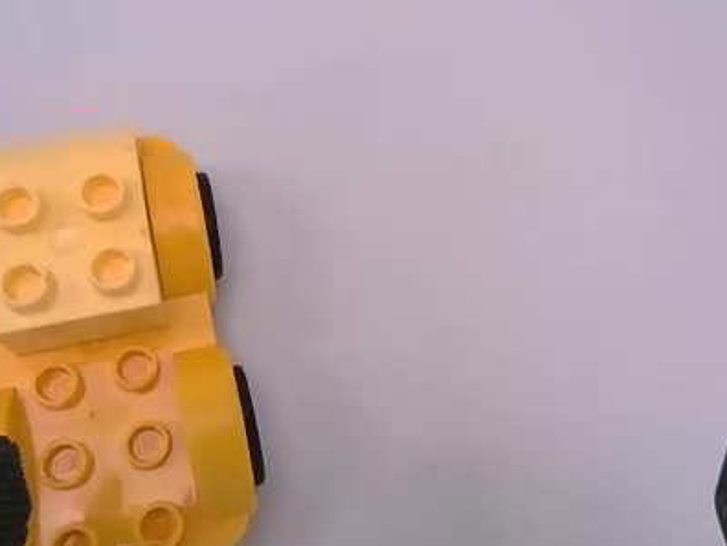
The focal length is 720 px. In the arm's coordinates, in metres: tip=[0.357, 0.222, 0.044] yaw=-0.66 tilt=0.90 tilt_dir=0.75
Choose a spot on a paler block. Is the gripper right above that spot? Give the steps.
Paler block: at (70, 243)
Where the gripper would land: (302, 501)
Offset right in the image ≈ -0.051 m
Offset up in the image ≈ 0.044 m
Image right, in the arm's axes = (cos(yaw), sin(yaw)) = (cos(-0.66), sin(-0.66)) = (0.790, -0.613)
Image up, in the arm's axes = (-sin(yaw), cos(yaw)) = (0.613, 0.790)
Move = offset right * image right + offset up * image up = -0.051 * (0.790, -0.613) + 0.044 * (0.613, 0.790) = (-0.013, 0.066) m
New position = tip + move = (0.357, 0.222) + (-0.013, 0.066) = (0.344, 0.288) m
Length of the move = sqrt((-0.013)^2 + 0.066^2) = 0.067 m
Lined up (within 0.02 m)? 0.067 >= 0.02, so no
